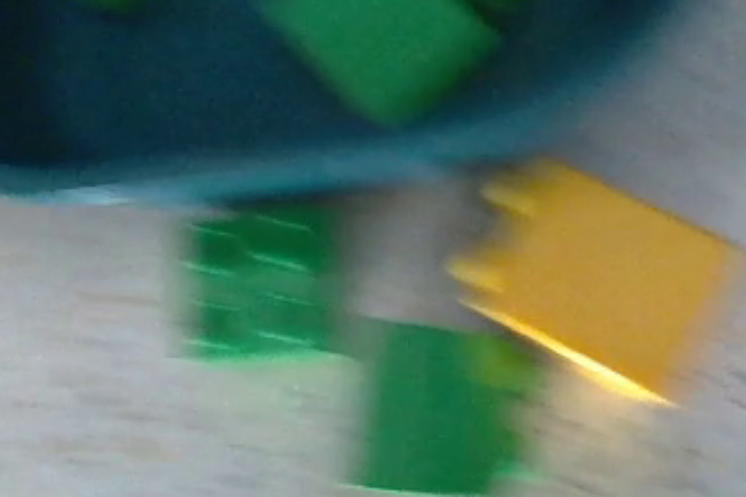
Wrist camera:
Which way along the image's horizontal axis does the small yellow plastic brick at (585, 270) need to go to meet the green lego at (386, 35)? Reply with left or right. -> left
If the small yellow plastic brick at (585, 270) were slid to the green lego at (386, 35), which way would it move in the image, down or up? -> up
The small yellow plastic brick at (585, 270) narrower than 6 cm? True or false? -> true
Determine whether the teal tray at (37, 94) must move left or right to become horizontally centred in the image. -> right
In the displayed image, does the teal tray at (37, 94) lie down or up relative to the small yellow plastic brick at (585, 270)? -> up
